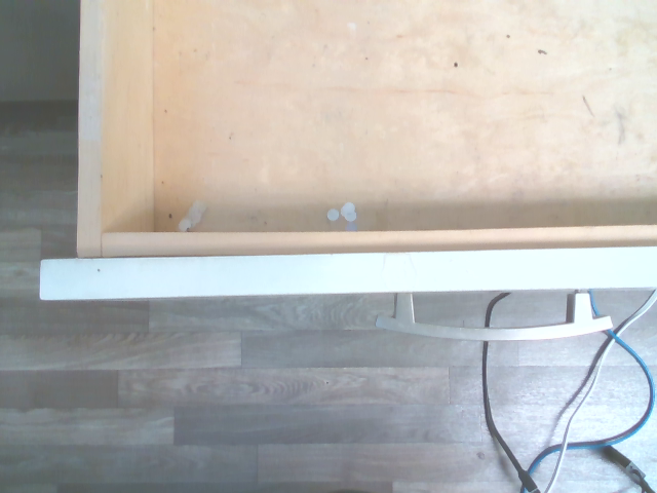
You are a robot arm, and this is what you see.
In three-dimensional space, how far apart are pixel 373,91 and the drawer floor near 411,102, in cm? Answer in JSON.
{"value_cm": 2.6}
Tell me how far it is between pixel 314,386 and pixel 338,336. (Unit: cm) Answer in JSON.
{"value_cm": 9.7}
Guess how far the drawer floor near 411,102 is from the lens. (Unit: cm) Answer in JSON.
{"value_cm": 41.0}
